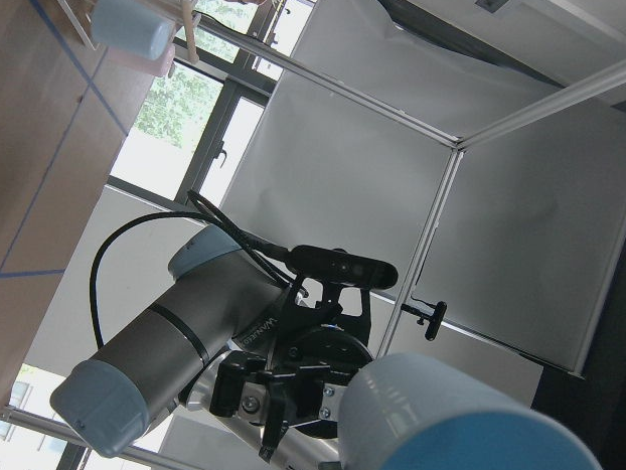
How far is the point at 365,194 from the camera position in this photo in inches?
107.49

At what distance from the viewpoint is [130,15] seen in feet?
2.065

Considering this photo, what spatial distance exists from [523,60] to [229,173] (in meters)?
2.030

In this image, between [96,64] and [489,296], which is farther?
[489,296]

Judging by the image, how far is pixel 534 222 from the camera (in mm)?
2992

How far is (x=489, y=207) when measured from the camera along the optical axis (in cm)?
295.0

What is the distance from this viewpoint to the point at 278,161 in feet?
8.730

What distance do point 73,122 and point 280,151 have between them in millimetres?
1813

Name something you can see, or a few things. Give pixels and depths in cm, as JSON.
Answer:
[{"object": "cup", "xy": [463, 418], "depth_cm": 12.4}]

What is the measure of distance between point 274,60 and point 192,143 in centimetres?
146.5

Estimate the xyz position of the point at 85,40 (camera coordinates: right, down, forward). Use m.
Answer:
(-0.386, -0.329, 0.793)

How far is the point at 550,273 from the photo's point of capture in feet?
9.759

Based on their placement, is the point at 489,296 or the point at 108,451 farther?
the point at 489,296

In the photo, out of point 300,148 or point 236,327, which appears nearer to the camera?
point 236,327

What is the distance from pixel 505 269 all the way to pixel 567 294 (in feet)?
1.472

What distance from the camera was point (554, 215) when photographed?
3021 mm

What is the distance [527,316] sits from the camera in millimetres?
2921

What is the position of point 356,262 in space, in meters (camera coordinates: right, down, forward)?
(0.033, 0.020, 0.352)
